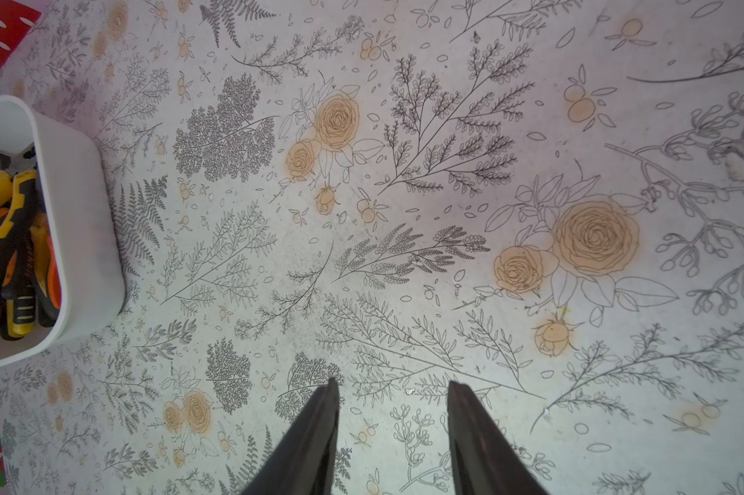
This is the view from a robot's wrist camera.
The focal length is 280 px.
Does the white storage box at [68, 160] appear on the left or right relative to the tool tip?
left
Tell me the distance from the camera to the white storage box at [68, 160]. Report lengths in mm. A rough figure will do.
303 mm
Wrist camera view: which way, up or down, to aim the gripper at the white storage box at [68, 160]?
up
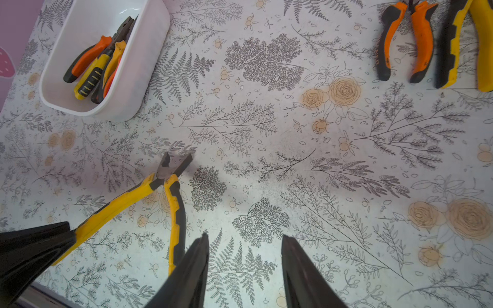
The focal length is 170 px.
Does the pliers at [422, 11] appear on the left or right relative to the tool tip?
right
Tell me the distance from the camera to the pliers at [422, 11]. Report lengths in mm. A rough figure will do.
211 mm
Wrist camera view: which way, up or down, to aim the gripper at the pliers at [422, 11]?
up
